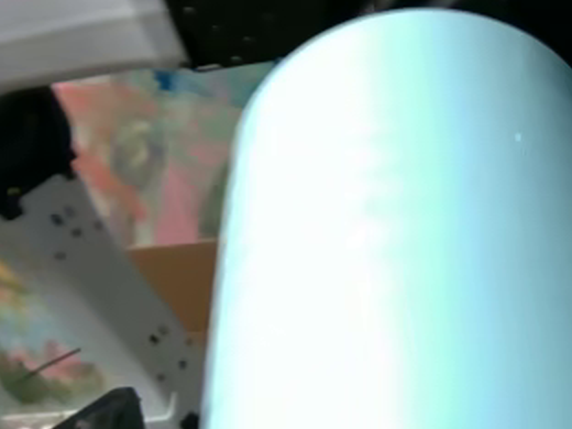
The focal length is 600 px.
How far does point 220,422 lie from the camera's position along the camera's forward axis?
0.253 feet

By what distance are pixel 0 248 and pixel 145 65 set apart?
7.24 inches

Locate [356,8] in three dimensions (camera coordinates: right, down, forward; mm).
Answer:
(26, -74, 212)

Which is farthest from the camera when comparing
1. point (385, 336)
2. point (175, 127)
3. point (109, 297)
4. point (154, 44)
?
point (175, 127)

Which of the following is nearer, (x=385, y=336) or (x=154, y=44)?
(x=385, y=336)

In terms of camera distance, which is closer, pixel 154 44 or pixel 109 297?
pixel 154 44

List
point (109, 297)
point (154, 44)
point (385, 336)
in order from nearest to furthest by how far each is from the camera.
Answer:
point (385, 336) → point (154, 44) → point (109, 297)

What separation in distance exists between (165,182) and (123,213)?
10.8 cm

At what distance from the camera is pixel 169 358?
18.04 inches

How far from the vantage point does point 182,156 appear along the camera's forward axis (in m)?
1.068

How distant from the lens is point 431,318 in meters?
0.062

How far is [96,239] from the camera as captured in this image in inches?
17.04

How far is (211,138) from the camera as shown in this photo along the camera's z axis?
1.041 metres

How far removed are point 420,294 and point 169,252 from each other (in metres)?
1.074

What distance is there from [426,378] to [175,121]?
1013mm

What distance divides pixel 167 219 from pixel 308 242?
1081 mm

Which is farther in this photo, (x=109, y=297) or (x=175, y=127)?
(x=175, y=127)

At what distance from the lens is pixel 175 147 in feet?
3.483

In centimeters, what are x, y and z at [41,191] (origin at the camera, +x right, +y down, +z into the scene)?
(-14.9, -1.4, 40.5)

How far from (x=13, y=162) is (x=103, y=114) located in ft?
2.259

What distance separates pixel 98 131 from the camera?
107.0 cm

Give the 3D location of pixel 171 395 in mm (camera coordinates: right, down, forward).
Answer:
(-81, 131, 453)

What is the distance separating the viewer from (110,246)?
0.441 meters
